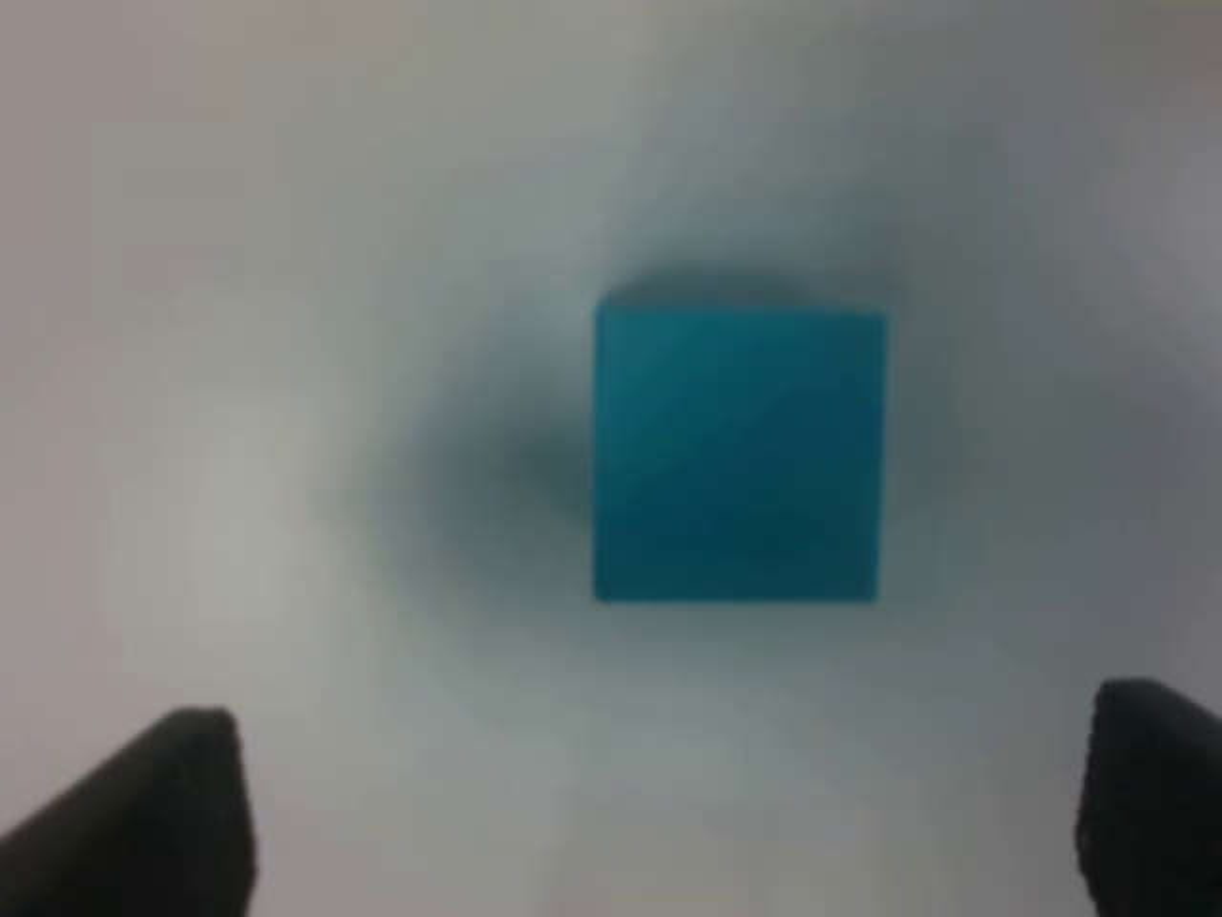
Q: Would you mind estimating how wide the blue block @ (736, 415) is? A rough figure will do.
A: 4 cm
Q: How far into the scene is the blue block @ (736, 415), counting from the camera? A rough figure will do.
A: 16 cm
